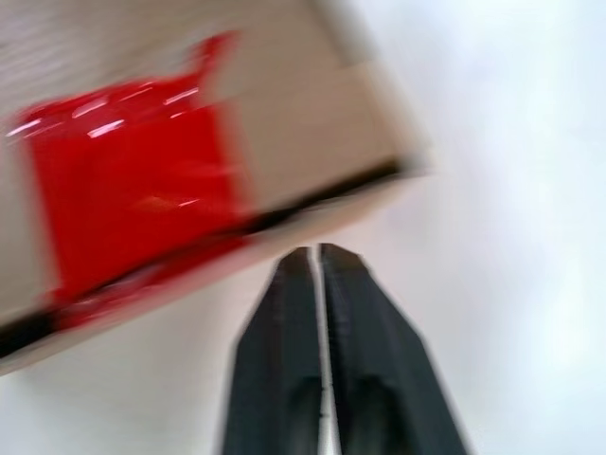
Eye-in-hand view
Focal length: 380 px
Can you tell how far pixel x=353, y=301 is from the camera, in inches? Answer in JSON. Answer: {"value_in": 2.8}
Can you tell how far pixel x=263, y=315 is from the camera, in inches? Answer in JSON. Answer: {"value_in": 2.8}
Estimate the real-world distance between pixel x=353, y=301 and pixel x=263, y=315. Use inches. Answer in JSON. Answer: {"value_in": 0.7}
